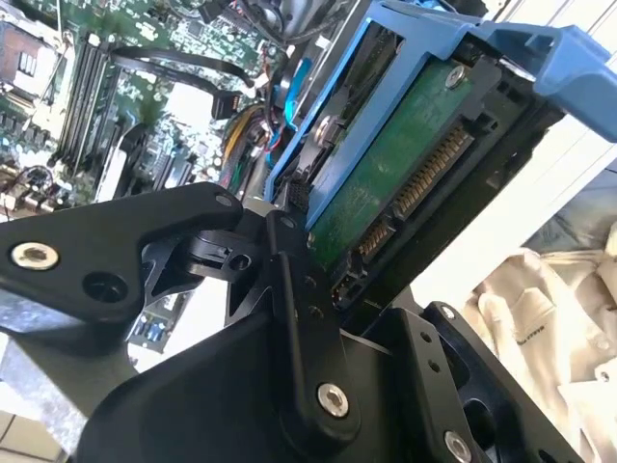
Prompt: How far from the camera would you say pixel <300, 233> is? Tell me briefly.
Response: Pixel <300, 233> appears at a camera distance of 11.3 cm.

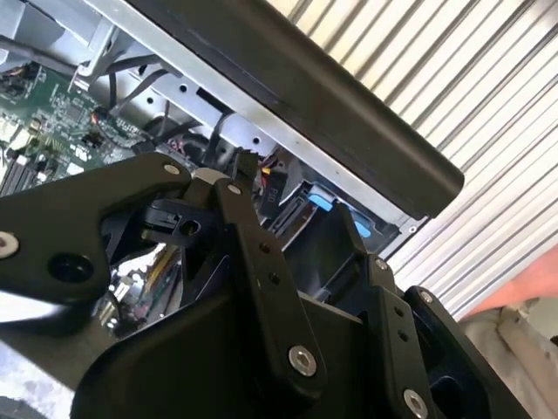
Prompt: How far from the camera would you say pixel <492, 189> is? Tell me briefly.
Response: Pixel <492, 189> appears at a camera distance of 38.7 cm.

